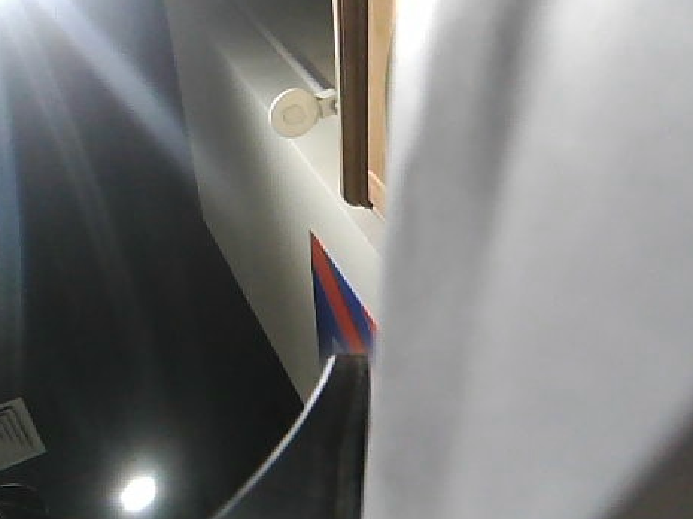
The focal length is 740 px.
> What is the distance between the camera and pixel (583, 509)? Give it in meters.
Depth: 0.070 m.
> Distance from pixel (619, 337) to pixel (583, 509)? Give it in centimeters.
About 2.5 cm, straight-line.
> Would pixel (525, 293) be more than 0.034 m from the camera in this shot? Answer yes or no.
Yes.
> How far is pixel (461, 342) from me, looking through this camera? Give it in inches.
About 2.8 in from the camera.
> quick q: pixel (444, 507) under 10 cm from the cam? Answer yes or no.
Yes.
